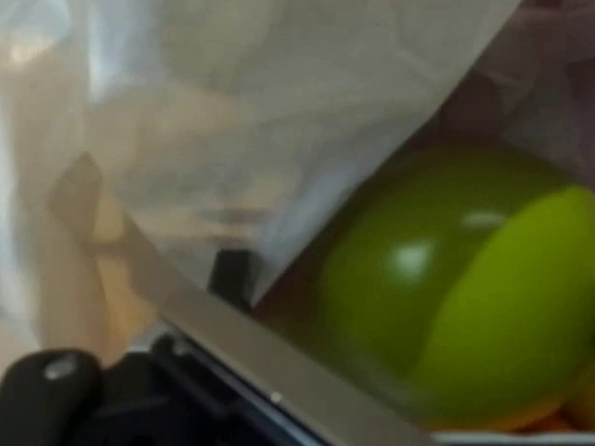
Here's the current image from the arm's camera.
Question: Kindly provide the distance between the surface at (308, 274) and the surface at (284, 280).
Answer: ~6 mm

Question: Kindly provide the distance between the surface at (427, 414) and the surface at (535, 339).
Answer: ~26 mm

Question: Kindly provide the distance between the surface at (401, 326) and the surface at (250, 324).
Answer: ~38 mm

Question: Let me know the depth of the surface at (351, 82).
Answer: ~124 mm

